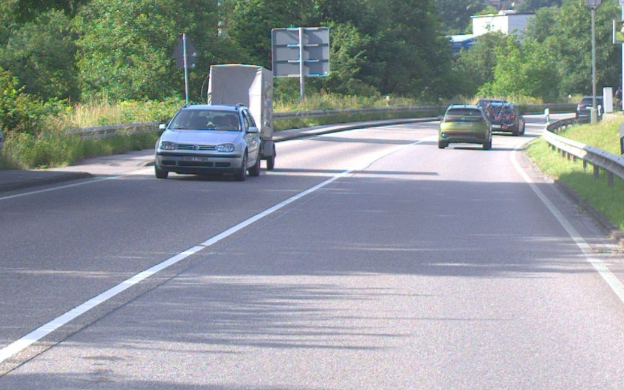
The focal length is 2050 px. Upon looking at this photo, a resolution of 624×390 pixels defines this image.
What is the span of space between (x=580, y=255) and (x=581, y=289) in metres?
4.00

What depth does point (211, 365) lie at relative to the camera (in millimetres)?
12184

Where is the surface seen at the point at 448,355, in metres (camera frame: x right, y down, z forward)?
(0.86, 1.00, 12.91)

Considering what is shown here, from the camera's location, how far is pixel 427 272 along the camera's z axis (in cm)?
1923

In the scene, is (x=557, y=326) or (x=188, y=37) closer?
(x=557, y=326)

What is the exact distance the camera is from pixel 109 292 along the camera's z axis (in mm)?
16785

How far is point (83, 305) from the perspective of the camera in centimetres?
1551

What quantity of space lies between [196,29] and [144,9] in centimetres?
200

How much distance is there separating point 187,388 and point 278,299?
16.9 ft

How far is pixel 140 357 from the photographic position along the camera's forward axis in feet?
41.0

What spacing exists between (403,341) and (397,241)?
32.3ft

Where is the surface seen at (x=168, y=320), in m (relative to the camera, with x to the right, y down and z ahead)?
(-1.02, 0.89, 14.70)

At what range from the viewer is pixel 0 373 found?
11.6 m

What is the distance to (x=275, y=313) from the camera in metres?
15.3

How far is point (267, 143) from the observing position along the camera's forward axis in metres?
40.1

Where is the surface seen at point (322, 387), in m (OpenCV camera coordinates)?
(0.05, 1.05, 11.36)

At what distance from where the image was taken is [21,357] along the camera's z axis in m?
12.3

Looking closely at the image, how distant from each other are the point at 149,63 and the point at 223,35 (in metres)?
2.89

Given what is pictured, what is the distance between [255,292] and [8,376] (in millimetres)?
5496
